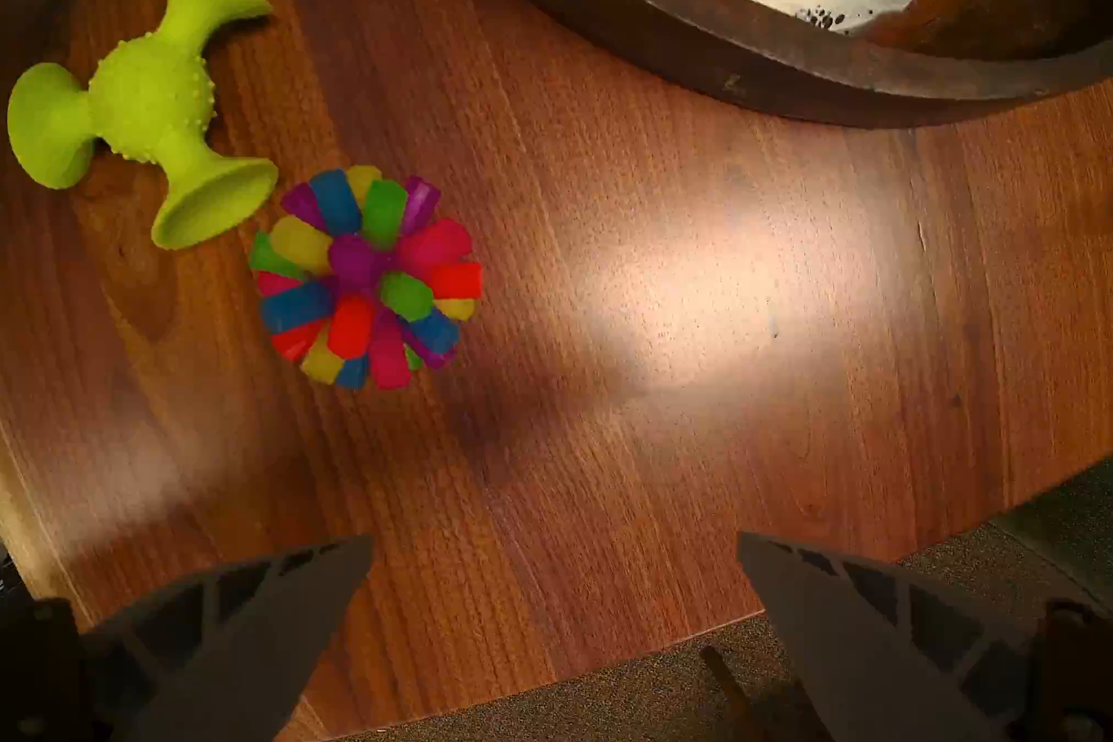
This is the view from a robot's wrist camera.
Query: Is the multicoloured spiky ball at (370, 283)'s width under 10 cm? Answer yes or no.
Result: Yes.
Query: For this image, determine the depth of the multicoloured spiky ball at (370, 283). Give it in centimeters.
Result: 15.4 cm.
